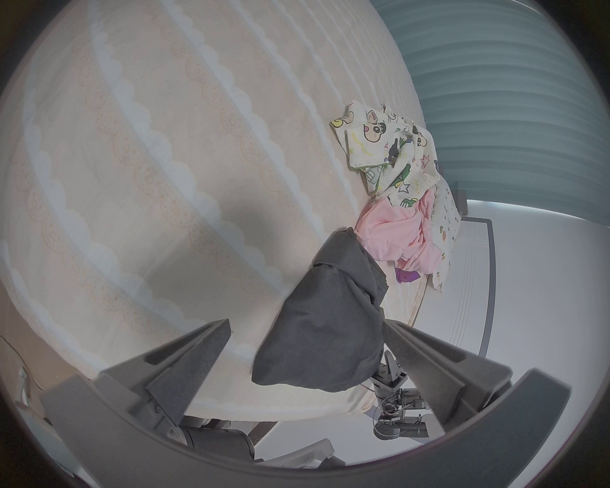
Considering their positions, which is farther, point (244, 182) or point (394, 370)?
point (394, 370)

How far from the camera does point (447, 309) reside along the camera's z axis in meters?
0.691

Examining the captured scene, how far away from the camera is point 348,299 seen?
0.193m

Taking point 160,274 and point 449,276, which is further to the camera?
point 449,276

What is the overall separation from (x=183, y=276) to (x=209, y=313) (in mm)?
37

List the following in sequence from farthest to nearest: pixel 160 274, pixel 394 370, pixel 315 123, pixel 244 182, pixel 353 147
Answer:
pixel 394 370 → pixel 353 147 → pixel 315 123 → pixel 244 182 → pixel 160 274

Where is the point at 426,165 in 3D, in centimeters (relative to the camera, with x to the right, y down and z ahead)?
(22.1, -14.4, 23.9)

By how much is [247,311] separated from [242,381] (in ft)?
0.288

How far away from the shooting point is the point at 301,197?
16.5 centimetres

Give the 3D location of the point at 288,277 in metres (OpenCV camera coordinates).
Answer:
(-0.016, 0.035, 0.168)

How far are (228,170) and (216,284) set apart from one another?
90 millimetres

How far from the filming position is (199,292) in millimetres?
110

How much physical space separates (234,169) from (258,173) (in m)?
0.021

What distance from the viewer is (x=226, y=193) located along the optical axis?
0.116 meters

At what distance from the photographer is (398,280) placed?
0.437 metres

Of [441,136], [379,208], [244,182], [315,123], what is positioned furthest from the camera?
[441,136]

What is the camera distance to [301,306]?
167 millimetres

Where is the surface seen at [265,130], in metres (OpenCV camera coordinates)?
(-0.035, -0.102, 0.127)

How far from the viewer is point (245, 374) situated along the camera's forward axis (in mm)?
143

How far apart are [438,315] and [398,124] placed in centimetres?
95.2

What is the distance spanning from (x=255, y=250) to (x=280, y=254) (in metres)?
0.027

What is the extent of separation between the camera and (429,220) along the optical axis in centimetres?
30.7

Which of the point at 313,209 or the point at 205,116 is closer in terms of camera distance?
the point at 205,116
